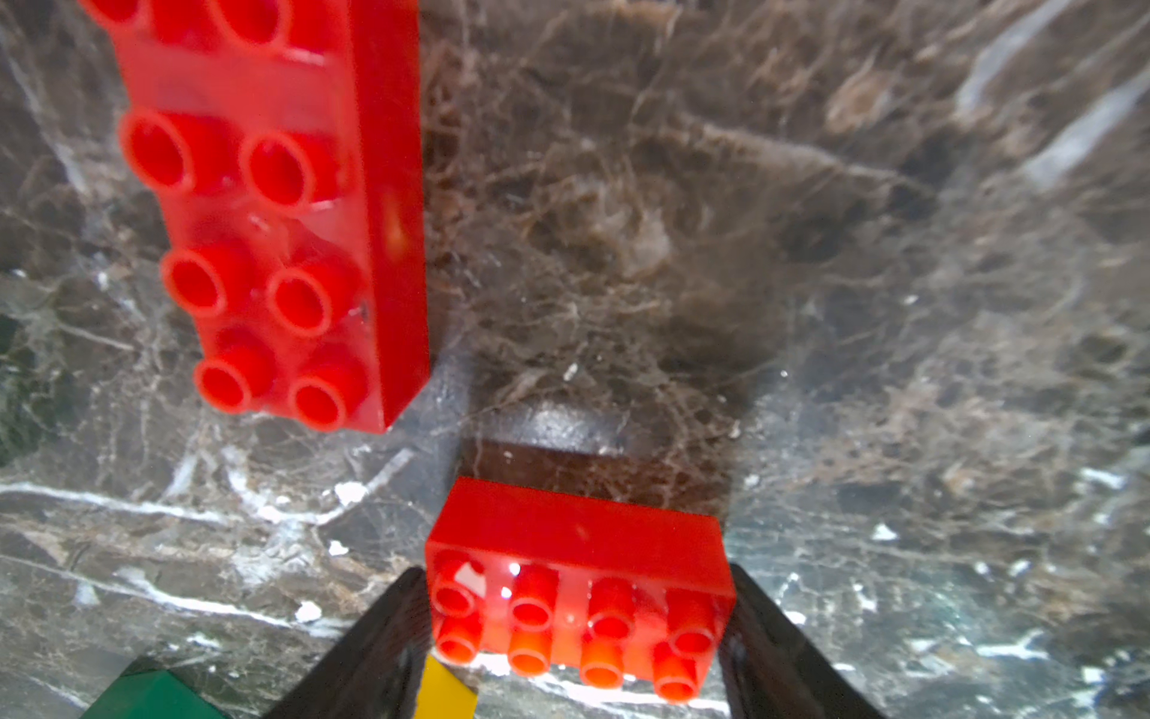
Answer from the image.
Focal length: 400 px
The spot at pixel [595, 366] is 0 mm above the work surface.
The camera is 73 mm above the work surface.
